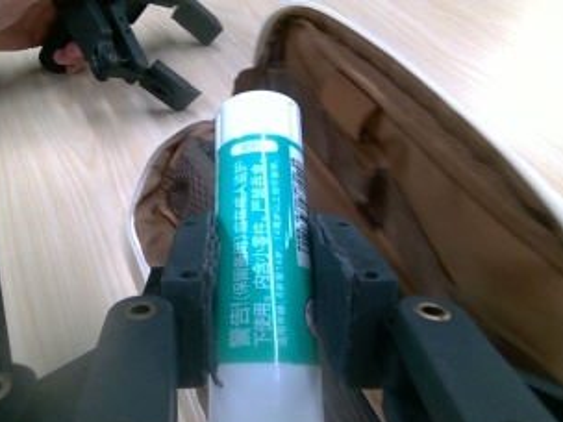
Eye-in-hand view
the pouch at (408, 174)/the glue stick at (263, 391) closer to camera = the glue stick
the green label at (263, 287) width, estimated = 0.8 inches
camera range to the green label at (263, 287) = 3.5 inches
